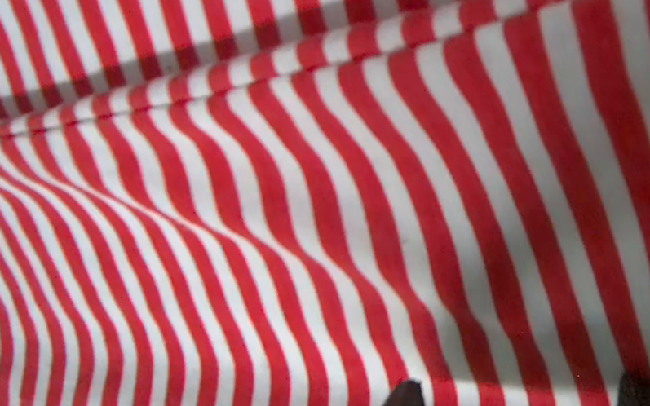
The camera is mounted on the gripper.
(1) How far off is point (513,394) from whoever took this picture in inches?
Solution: 4.0 in
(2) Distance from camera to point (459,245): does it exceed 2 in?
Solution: yes
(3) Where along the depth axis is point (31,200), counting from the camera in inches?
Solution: 6.0 in
